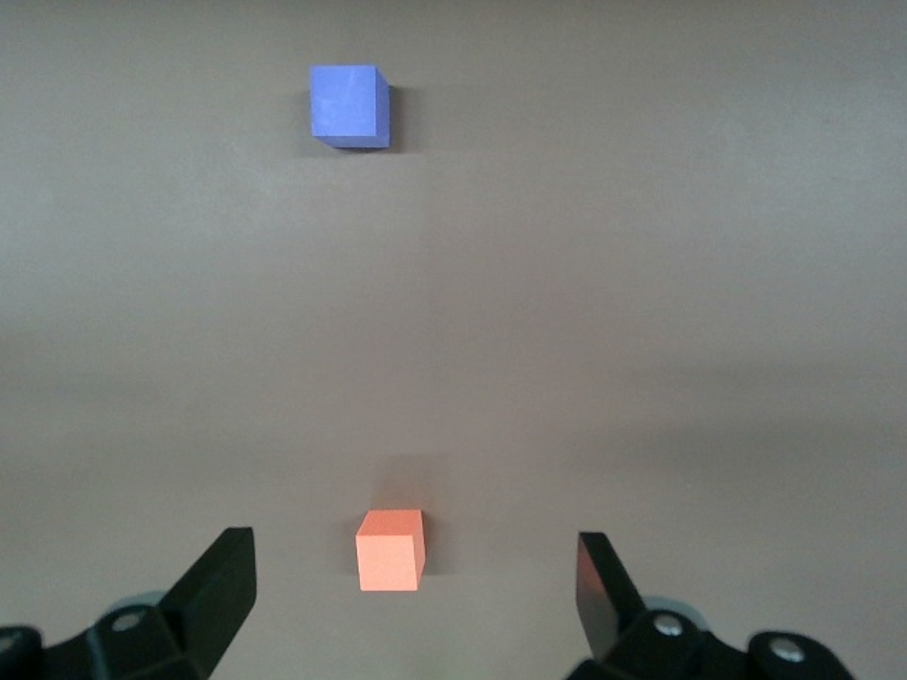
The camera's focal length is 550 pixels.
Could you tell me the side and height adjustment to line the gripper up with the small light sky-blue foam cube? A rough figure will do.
3 in to the left, 9 in up

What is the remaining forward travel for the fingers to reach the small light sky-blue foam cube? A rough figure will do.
14 in

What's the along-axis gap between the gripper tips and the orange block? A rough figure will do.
15 in

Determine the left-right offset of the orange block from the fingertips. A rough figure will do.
2 in to the left

